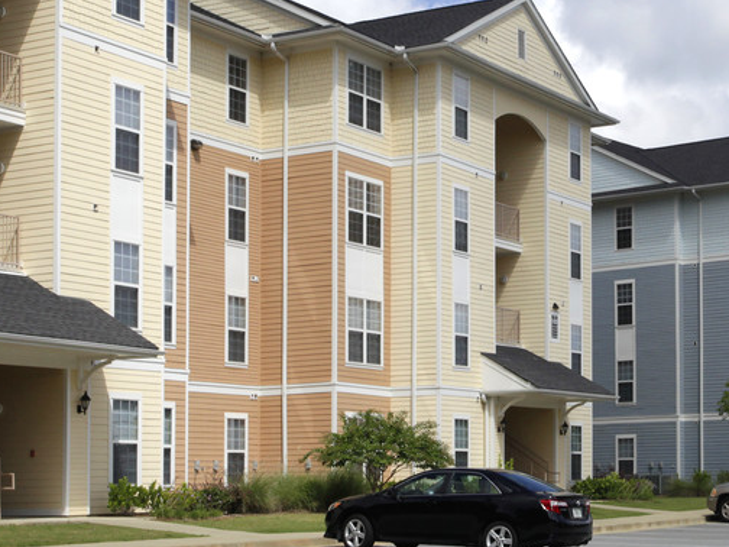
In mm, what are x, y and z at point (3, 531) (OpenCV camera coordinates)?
(-5609, 4021, 24092)

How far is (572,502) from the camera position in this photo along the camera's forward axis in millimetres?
23164

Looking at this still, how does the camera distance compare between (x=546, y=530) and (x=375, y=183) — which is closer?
(x=546, y=530)

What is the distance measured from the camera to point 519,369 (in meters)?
41.8

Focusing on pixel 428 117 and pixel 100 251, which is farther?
pixel 428 117

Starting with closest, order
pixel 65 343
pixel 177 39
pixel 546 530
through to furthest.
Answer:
1. pixel 546 530
2. pixel 65 343
3. pixel 177 39

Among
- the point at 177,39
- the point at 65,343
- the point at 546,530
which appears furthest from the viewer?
the point at 177,39

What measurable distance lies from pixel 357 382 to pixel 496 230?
8266mm

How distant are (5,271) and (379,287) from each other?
13.0 metres

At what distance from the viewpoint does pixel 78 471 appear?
2943 centimetres

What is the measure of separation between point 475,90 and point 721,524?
1384 centimetres

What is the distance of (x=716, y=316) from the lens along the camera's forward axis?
2178 inches

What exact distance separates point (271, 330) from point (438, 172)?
20.0 ft

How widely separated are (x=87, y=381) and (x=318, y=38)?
12659mm

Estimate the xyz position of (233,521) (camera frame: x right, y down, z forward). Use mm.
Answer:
(-2491, 4753, 29261)

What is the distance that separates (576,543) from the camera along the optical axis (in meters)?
23.0

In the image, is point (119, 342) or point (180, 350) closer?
point (119, 342)

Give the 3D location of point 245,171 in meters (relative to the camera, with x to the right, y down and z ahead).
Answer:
(-3.10, -2.67, 39.43)

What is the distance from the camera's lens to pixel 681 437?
182ft

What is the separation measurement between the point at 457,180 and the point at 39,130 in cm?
1422

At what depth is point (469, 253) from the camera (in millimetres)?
41253

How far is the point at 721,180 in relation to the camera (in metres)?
55.1

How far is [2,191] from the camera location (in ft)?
99.0
